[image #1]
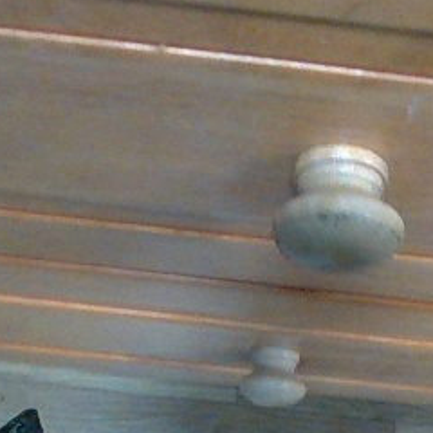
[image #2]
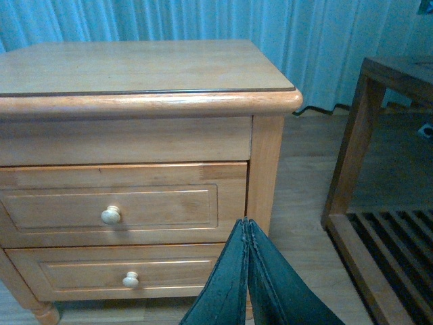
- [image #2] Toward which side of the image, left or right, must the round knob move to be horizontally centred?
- right
